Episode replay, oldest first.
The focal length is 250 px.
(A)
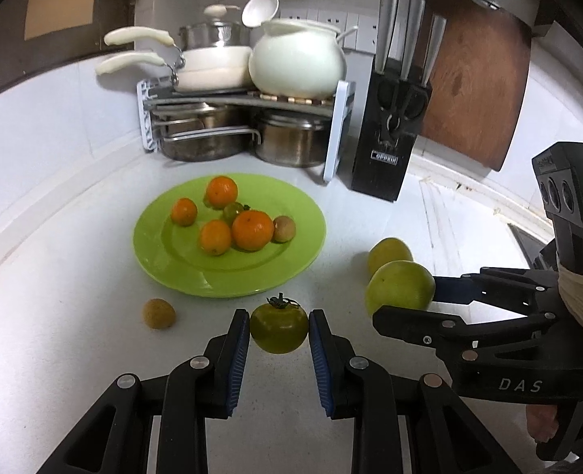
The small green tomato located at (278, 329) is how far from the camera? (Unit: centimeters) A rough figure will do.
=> 11cm
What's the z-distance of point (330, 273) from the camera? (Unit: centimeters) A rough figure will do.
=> 25cm
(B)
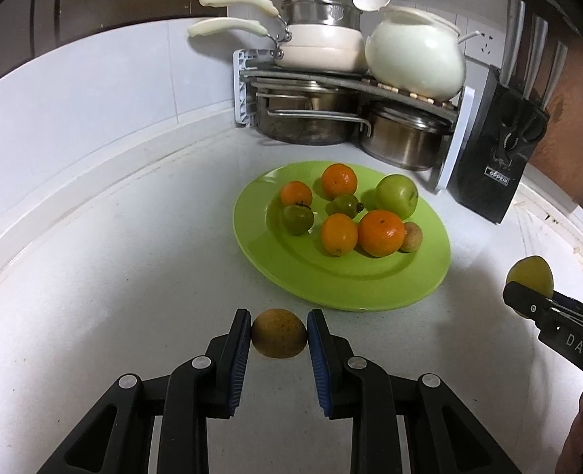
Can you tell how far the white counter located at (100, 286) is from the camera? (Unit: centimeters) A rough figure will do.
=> 18cm
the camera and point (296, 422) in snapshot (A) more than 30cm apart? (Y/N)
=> N
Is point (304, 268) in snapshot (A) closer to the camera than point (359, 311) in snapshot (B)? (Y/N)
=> N
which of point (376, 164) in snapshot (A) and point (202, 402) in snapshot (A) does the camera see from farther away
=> point (376, 164) in snapshot (A)
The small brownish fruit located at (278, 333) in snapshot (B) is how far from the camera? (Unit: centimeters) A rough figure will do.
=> 11cm
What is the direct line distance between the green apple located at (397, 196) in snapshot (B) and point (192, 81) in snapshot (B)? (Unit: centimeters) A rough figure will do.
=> 39cm
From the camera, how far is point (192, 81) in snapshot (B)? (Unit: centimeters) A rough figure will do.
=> 36cm
